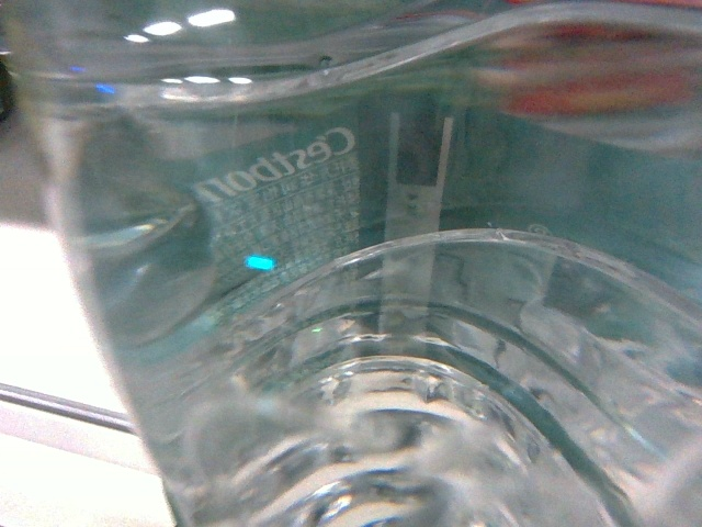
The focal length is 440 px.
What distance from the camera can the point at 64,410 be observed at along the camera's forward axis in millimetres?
224

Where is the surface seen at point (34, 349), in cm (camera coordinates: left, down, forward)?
(18.5, 4.4, 24.8)

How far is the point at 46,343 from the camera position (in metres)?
0.251

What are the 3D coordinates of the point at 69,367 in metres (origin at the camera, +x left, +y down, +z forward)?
(0.158, 0.052, 0.238)

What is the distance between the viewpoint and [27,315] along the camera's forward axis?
0.873ft

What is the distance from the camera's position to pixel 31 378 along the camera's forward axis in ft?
0.771

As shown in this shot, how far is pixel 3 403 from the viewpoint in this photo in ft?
0.760

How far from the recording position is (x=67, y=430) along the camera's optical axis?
0.742ft

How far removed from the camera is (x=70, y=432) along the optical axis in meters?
0.226

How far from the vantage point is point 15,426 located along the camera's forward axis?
0.774ft

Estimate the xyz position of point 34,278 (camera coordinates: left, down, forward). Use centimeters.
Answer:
(21.5, 0.3, 28.9)

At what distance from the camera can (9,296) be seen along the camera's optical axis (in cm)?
27.9
